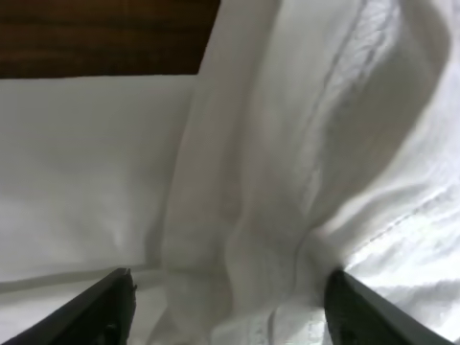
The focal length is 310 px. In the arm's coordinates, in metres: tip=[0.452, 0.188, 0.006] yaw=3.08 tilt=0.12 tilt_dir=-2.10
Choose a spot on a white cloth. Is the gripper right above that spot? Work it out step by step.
White cloth: at (356, 164)
Where the gripper would land: (227, 266)
Gap right in the picture: about 0.036 m
Gap up in the picture: about 0.037 m
Picture right, in the arm's axes = (cos(yaw), sin(yaw)) = (cos(3.08), sin(3.08)) = (-0.998, 0.062)
Picture up, in the arm's axes = (-sin(yaw), cos(yaw)) = (-0.062, -0.998)
Move = gap right * picture right + gap up * picture up = 0.036 * (-0.998, 0.062) + 0.037 * (-0.062, -0.998) = (-0.038, -0.035) m
Target = tip + move = (0.452, 0.188) + (-0.038, -0.035) = (0.414, 0.153) m
Length of the move = sqrt((-0.038)^2 + (-0.035)^2) = 0.052 m
Lined up (within 0.02 m)? 0.052 >= 0.02, so no
